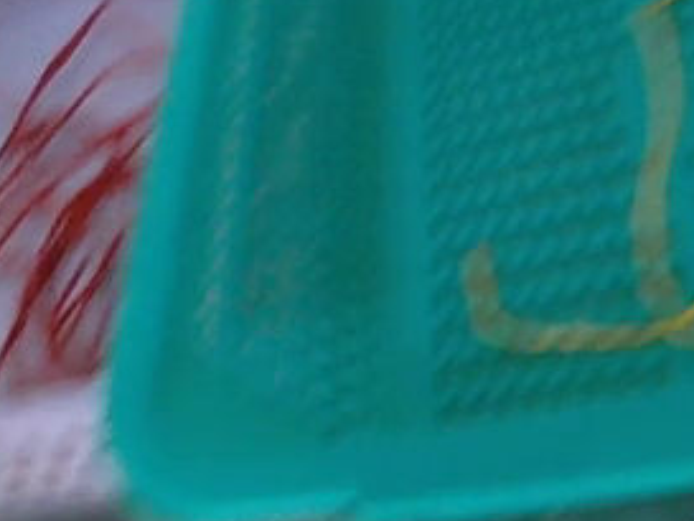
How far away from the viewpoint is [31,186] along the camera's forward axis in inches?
18.31

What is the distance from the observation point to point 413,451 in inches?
7.52

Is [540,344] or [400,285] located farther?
[400,285]

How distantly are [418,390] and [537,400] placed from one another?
40 millimetres

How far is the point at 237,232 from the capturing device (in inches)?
10.86

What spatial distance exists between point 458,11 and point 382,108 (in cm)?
6.4

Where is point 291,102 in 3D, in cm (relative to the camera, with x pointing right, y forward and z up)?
(-1.9, 32.5, 5.2)

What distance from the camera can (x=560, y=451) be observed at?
0.180m

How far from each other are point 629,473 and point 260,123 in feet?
0.562

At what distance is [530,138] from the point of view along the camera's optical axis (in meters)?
0.356

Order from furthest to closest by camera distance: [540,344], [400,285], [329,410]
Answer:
[400,285]
[540,344]
[329,410]

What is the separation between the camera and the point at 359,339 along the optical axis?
1.025ft

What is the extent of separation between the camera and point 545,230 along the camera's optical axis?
1.084 ft

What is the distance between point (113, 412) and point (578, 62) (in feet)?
0.738

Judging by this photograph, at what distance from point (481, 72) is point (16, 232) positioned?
222mm

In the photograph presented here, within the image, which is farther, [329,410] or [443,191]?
[443,191]

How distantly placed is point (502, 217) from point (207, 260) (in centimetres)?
12.2

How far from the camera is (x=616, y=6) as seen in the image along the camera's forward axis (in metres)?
0.375

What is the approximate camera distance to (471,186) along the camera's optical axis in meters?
0.355

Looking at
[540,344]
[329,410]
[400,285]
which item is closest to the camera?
[329,410]

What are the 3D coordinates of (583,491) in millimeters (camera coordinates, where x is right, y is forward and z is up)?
(41, 178, -40)

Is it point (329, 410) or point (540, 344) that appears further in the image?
point (540, 344)

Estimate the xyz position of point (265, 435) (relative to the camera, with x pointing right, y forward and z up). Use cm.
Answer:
(-2.1, 25.4, -4.4)
